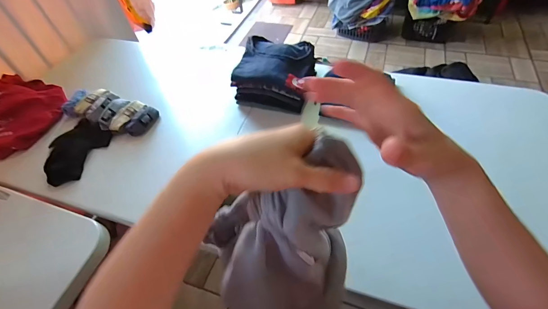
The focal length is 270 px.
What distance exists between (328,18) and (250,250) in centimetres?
274.9

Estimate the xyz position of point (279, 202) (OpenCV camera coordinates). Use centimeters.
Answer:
(0.4, 3.8, 21.5)

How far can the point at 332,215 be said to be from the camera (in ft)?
0.74

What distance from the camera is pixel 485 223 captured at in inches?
9.96

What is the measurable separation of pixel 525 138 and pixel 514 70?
5.843ft

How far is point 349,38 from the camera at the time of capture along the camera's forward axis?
2.45 m

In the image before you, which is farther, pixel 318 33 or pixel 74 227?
pixel 318 33

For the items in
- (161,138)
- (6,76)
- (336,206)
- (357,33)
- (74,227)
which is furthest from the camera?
(357,33)

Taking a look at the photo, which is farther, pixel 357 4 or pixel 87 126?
pixel 357 4

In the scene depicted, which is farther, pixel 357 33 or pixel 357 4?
pixel 357 33

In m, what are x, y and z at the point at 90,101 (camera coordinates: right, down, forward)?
(-0.622, -0.181, 0.928)

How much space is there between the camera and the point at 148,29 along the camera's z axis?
159.4cm

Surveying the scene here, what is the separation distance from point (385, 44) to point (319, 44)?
0.57m

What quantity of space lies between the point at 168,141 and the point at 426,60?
2.10 m

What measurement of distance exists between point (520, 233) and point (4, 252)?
98.7 centimetres

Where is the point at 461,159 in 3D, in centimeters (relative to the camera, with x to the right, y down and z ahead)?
(15.5, 0.4, 22.7)

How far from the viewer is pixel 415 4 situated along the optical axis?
2.04 meters

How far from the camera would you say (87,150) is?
814 mm

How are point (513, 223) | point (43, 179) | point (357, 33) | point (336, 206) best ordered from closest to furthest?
point (336, 206) < point (513, 223) < point (43, 179) < point (357, 33)

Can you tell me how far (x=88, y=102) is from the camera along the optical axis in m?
0.93

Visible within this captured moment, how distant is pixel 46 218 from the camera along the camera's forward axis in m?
0.72

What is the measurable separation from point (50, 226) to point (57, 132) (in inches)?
13.06

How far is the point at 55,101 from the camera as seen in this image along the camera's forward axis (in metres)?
0.95
